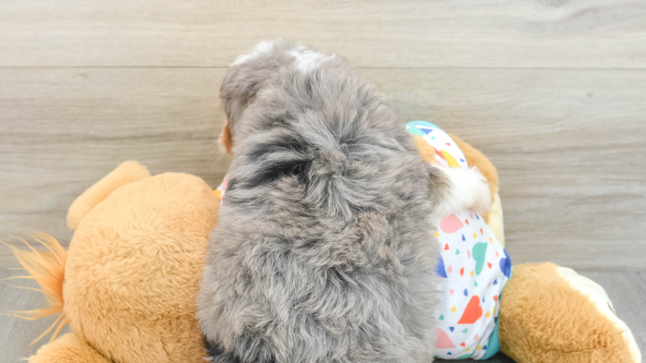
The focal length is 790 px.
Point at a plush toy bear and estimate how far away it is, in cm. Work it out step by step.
Pixel: (163, 334)
Endpoints: (29, 311), (625, 325)
Apparent size = sqrt((625 - 29)**2 + (325 - 311)**2) = 596 px
Physical size ~ 46.0 cm
Distance from the camera = focal length * physical size / apparent size = 790 * 46.0 / 596 = 61.0 cm
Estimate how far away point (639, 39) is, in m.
0.735
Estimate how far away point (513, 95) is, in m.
0.751
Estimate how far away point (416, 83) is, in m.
0.744
